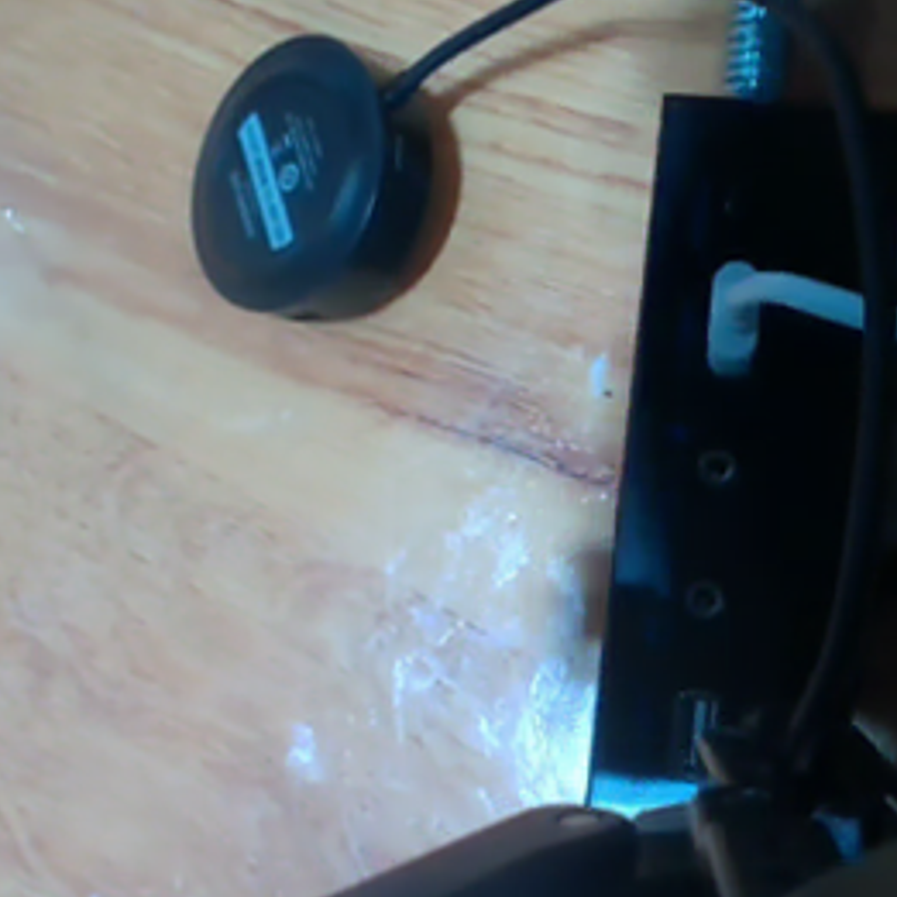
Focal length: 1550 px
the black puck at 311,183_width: 5 cm
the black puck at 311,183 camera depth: 32 cm
